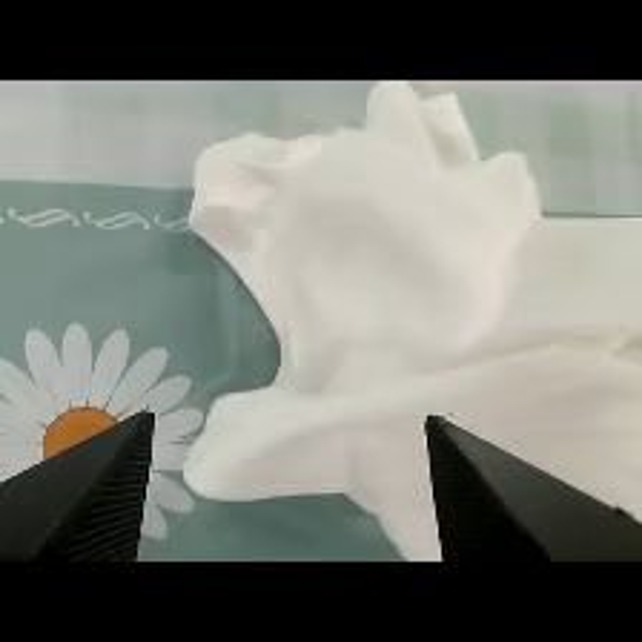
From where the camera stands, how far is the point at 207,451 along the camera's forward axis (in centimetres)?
34.5

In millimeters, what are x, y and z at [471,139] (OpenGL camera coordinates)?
(108, 121, -430)

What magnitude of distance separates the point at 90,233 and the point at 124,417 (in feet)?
0.297

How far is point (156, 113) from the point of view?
352 millimetres

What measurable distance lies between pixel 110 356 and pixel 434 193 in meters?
0.214

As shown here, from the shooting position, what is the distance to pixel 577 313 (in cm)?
43.3

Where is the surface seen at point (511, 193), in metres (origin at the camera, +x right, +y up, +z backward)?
(0.135, 0.089, -0.439)

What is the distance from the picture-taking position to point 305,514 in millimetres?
368

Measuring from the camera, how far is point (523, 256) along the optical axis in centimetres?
43.6

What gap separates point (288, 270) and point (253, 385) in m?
0.065

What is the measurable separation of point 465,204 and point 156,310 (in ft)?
0.666

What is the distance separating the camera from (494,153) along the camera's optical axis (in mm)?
436

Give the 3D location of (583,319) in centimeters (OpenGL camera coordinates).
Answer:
(17.8, 0.8, -43.2)

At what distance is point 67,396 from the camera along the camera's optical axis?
0.323 m

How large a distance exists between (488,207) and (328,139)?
0.375 ft

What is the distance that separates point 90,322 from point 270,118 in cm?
14.8

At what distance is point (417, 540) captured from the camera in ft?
1.266

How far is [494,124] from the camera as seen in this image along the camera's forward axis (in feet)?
1.439
